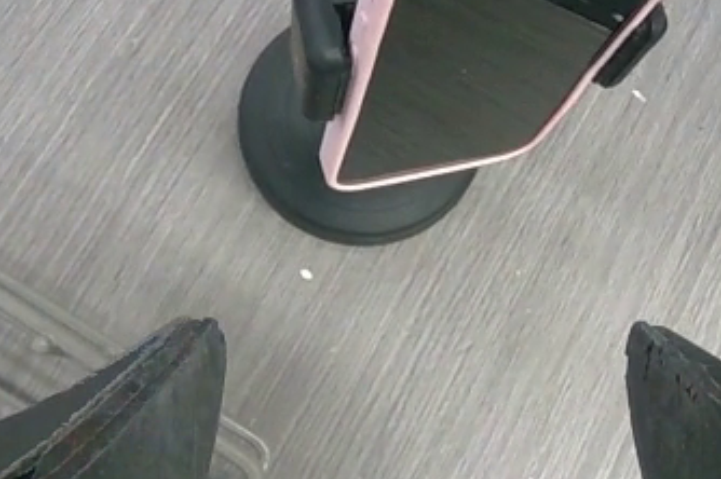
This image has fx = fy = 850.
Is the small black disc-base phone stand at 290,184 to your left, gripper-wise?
Yes
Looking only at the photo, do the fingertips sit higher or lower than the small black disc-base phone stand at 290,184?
Lower
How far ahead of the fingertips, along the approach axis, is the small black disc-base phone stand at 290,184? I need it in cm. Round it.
17 cm
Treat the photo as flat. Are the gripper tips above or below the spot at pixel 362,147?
Below
